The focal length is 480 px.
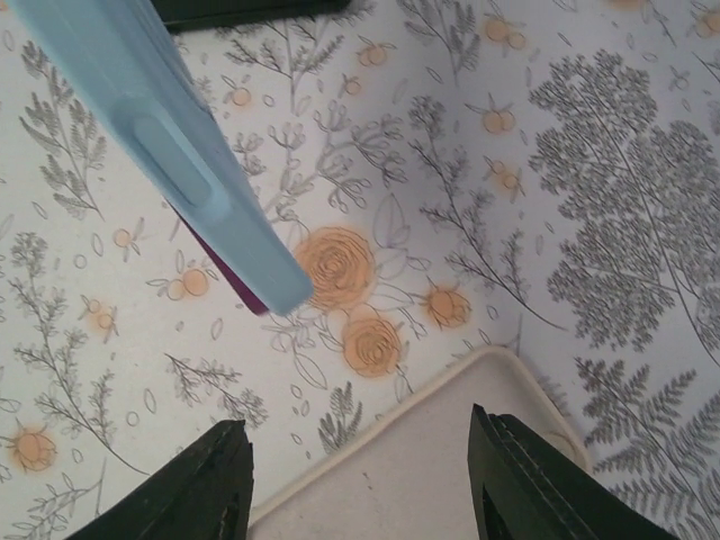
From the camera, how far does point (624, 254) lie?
0.225m

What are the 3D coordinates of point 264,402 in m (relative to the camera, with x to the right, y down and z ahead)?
(-0.044, 0.061, 0.222)

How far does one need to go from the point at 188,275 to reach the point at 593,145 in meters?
0.203

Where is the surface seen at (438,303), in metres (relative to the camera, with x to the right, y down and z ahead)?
(0.036, 0.016, 0.225)

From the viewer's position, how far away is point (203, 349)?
225mm

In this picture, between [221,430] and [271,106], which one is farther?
[271,106]

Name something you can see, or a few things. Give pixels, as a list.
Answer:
- dark purple strip (244, 293)

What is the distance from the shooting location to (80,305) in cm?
22.8

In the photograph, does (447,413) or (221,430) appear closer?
(221,430)

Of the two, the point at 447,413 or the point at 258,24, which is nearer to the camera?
the point at 447,413

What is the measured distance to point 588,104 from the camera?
0.233 meters

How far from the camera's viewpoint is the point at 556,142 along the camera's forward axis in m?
0.232

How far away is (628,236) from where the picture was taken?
22.6 centimetres

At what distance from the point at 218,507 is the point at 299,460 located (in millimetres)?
149

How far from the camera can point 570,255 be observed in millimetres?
226

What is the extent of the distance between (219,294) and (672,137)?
22.9cm

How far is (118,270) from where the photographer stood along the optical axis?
0.754 ft

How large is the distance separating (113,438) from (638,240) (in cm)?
26.2
